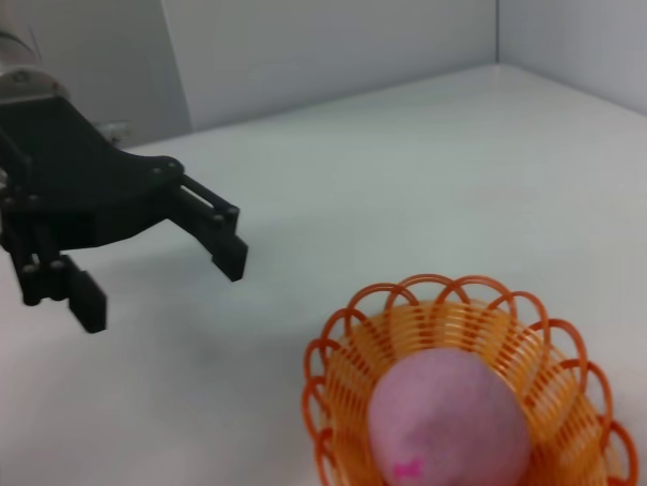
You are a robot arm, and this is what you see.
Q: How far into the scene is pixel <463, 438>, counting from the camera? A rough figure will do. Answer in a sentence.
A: The distance from the camera to pixel <463, 438> is 0.24 metres.
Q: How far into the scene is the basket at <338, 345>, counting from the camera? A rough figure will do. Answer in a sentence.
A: The distance from the camera to the basket at <338, 345> is 0.32 metres.
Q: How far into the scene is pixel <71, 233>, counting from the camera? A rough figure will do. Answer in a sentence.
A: The distance from the camera to pixel <71, 233> is 0.30 metres.
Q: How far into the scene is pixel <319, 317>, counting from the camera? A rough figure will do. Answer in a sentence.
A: The distance from the camera to pixel <319, 317> is 0.40 metres.
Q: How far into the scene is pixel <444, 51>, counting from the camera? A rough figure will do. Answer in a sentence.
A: The distance from the camera to pixel <444, 51> is 0.78 metres.
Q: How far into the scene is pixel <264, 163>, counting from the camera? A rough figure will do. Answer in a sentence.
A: The distance from the camera to pixel <264, 163> is 0.63 metres.
